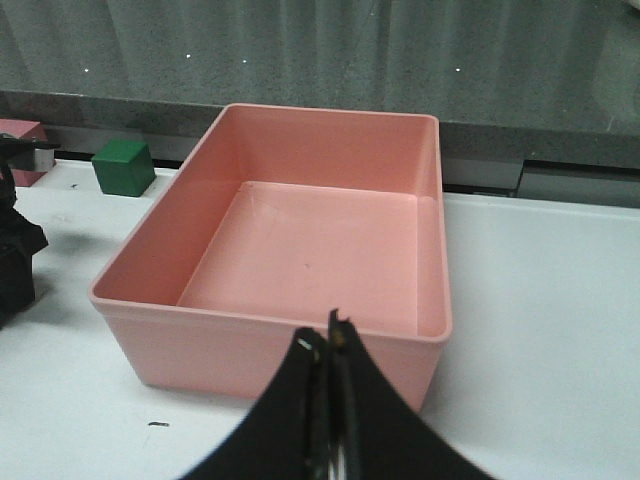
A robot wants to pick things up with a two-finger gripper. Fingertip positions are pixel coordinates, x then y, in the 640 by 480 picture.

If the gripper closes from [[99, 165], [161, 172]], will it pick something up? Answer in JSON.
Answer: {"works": true}

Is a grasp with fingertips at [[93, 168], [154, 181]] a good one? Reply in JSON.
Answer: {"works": true}

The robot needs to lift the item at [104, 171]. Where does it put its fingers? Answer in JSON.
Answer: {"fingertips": [[89, 173], [159, 175]]}

